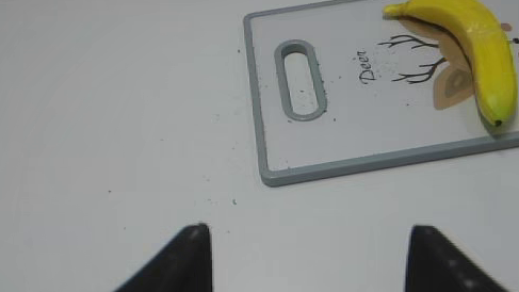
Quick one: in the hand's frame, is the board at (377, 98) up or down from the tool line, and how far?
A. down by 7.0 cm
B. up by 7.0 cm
A
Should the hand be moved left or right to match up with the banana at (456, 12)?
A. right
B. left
A
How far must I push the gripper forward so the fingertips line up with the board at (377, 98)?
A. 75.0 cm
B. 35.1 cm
B
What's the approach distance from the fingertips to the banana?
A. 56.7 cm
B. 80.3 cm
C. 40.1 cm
C
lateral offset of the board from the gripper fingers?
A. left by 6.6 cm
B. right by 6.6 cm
B
